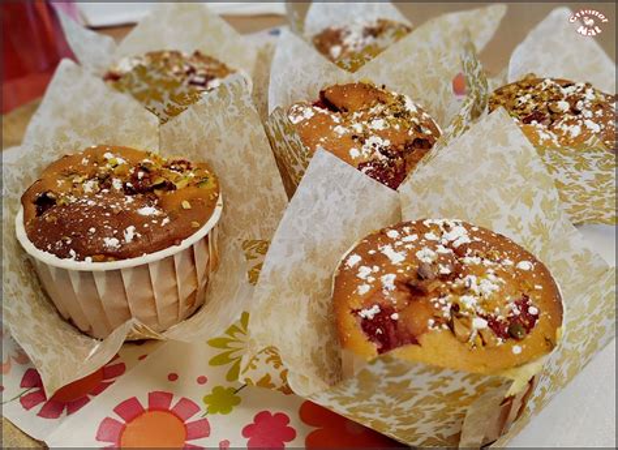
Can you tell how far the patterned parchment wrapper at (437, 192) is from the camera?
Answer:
38.9 centimeters
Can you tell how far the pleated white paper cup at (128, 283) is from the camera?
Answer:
38.7 centimeters
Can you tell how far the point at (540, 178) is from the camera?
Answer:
38.2 centimeters
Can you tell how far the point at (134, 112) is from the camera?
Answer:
44.8 centimeters
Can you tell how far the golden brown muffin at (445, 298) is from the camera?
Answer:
34.6 centimeters
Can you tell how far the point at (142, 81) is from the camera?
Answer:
51.5 centimeters
